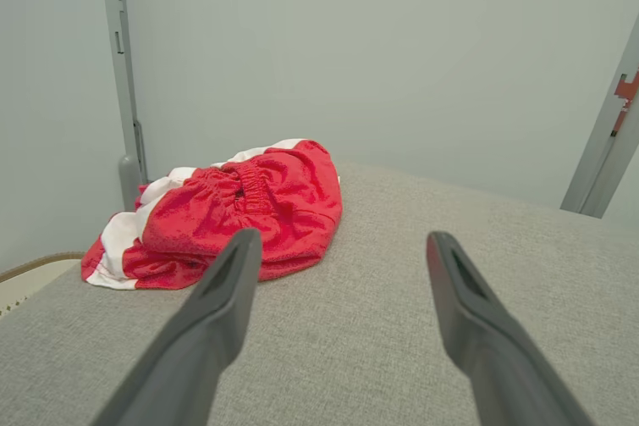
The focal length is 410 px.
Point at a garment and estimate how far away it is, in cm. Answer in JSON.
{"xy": [270, 191], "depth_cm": 38.0}
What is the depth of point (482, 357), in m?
0.073
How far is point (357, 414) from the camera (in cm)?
22.9
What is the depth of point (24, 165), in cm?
60.0
